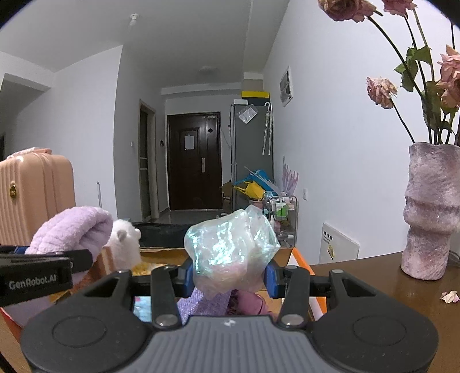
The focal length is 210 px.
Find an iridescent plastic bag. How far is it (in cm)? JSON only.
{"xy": [230, 249], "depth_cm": 11.7}
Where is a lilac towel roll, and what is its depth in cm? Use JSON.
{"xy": [77, 228], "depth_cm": 15.1}
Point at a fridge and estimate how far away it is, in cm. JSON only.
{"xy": [246, 137], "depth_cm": 270.1}
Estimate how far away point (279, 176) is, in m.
2.445
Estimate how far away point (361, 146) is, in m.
0.806
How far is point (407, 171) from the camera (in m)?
0.524
